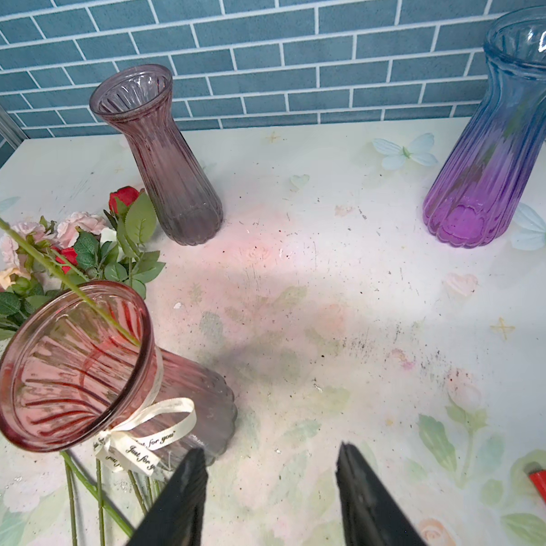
Is the gripper's left side, from the camera's view, the side facing the purple vase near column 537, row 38?
=> no
If this photo were flipped horizontally, would the purple vase appear on the right or left side of the gripper?
=> left
